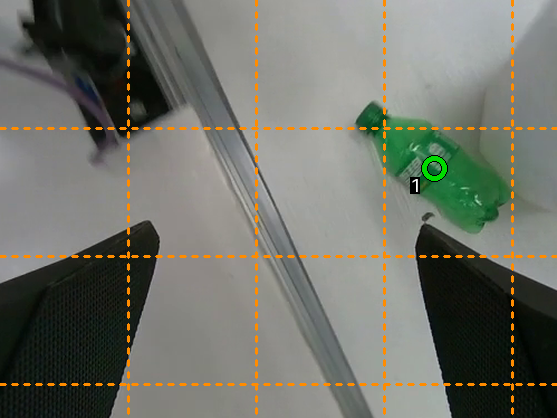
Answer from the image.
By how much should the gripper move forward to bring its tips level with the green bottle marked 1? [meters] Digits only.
0.182

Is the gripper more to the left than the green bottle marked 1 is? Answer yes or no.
Yes

